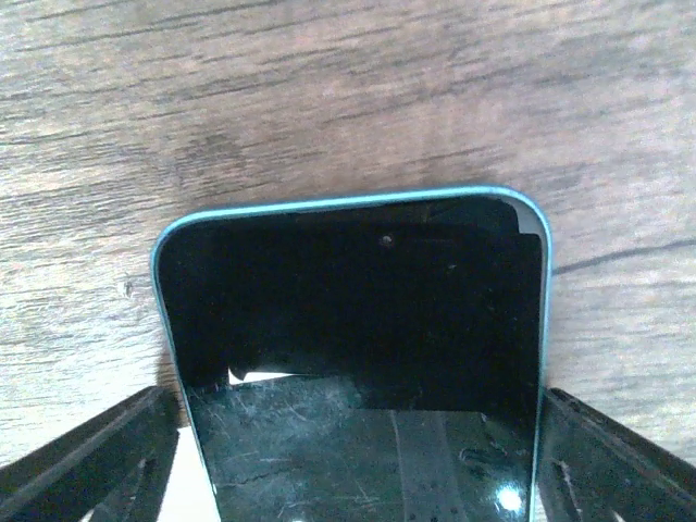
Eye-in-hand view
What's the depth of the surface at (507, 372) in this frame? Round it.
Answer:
about 0.08 metres
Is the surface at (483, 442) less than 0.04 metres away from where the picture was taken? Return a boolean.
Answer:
false
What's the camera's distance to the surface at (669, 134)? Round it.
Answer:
about 0.08 metres
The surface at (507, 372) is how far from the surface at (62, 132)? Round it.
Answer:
about 0.10 metres
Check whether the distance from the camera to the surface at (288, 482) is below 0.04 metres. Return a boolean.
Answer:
false
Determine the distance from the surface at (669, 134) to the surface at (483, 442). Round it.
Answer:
about 0.07 metres
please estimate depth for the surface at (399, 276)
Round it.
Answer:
about 0.08 metres
